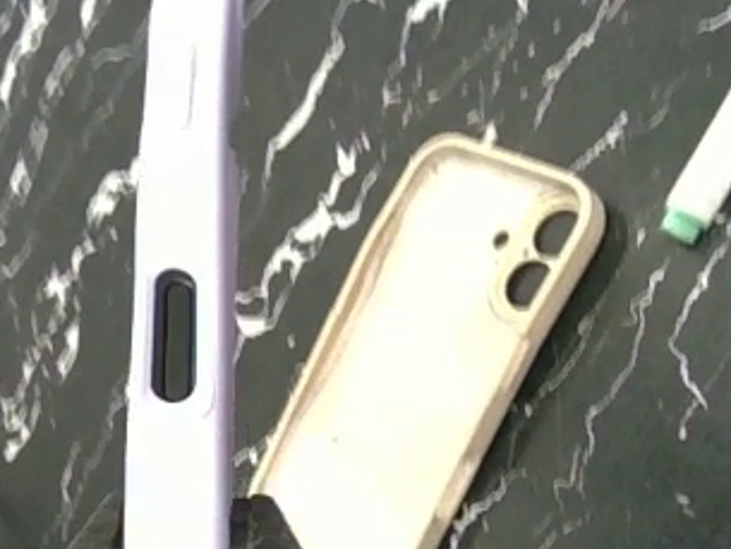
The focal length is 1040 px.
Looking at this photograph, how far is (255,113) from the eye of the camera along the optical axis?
440mm

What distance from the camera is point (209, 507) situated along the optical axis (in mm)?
116

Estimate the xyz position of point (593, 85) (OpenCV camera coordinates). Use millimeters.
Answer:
(68, -57, 337)

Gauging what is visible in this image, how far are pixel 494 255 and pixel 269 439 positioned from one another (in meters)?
0.109

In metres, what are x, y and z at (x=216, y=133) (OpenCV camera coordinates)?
(-0.021, -0.019, 0.145)

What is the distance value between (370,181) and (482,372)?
0.095 meters

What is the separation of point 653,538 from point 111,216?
0.303 meters

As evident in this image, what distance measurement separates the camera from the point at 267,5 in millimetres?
455

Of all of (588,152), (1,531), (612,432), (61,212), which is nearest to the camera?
(612,432)

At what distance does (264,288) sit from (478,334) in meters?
0.106

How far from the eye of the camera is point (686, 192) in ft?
0.971

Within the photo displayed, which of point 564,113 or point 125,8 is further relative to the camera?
point 125,8

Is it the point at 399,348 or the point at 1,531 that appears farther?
the point at 1,531

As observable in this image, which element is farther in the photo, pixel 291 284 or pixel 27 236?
pixel 27 236

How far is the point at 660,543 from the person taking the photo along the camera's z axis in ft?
0.914

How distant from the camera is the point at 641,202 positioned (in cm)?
31.4

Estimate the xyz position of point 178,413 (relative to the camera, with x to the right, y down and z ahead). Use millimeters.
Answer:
(-22, 17, 121)

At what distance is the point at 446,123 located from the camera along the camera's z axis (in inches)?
14.60

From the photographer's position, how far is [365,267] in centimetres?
36.3

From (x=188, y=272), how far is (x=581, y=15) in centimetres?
24.7

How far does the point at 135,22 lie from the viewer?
521mm

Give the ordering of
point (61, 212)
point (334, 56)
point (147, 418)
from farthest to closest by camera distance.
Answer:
1. point (61, 212)
2. point (334, 56)
3. point (147, 418)

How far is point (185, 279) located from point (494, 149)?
0.222 meters
